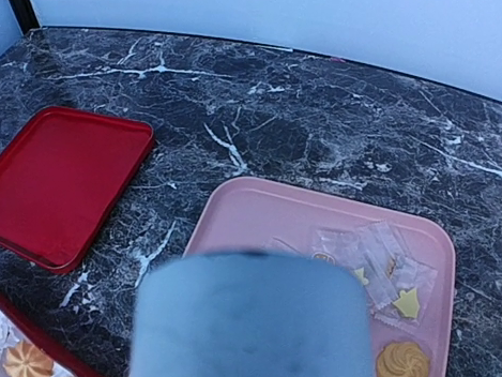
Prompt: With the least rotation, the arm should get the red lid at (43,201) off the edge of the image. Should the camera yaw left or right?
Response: Right

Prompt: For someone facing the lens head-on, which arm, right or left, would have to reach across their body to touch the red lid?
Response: Left

